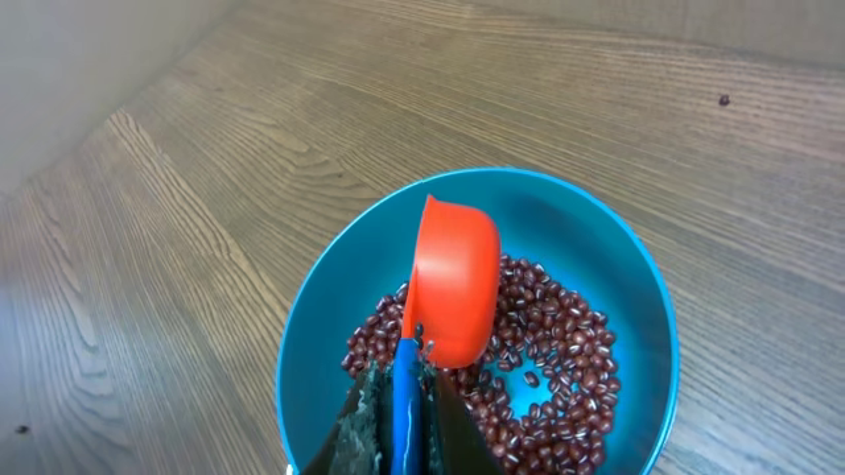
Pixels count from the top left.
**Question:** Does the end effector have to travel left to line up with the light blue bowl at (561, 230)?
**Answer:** no

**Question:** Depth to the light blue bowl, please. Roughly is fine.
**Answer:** ~22 centimeters

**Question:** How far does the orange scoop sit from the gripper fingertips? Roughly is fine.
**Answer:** ~5 centimeters

